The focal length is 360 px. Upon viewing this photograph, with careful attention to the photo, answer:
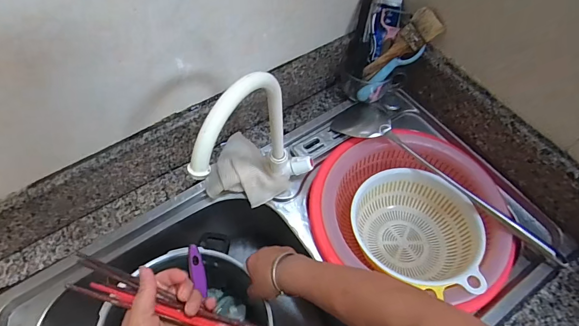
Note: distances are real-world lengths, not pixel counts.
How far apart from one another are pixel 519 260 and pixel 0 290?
2.636 feet

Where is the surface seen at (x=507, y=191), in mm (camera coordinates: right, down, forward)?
(374, 49, 626)

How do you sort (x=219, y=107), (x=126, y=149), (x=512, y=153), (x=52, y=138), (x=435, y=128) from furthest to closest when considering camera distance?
(x=435, y=128) > (x=512, y=153) > (x=126, y=149) > (x=52, y=138) > (x=219, y=107)

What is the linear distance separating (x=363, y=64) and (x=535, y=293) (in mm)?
465

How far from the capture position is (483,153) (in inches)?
25.36

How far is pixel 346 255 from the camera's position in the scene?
0.55 metres

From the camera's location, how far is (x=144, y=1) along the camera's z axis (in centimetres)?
40.4

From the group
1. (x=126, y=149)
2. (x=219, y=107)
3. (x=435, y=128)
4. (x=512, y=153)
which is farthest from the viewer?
(x=435, y=128)

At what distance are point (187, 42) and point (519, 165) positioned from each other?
0.56 m

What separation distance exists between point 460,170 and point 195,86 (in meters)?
0.48

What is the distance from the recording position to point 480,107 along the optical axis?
2.000 ft

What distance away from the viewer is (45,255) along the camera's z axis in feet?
1.82

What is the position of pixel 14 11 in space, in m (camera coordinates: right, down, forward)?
(-0.268, -0.148, 0.337)

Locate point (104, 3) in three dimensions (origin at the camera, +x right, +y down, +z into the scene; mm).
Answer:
(-202, -174, 379)

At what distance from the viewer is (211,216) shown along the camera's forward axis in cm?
70.1

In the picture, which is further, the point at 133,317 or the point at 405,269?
the point at 405,269

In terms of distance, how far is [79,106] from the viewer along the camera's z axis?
452mm

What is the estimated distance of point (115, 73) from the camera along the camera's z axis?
448 millimetres

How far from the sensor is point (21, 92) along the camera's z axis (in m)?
0.40

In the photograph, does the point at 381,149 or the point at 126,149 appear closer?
the point at 126,149

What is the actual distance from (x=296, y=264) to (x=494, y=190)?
0.39 m

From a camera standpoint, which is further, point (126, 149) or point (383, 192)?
point (383, 192)

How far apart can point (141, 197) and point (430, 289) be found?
0.48 metres
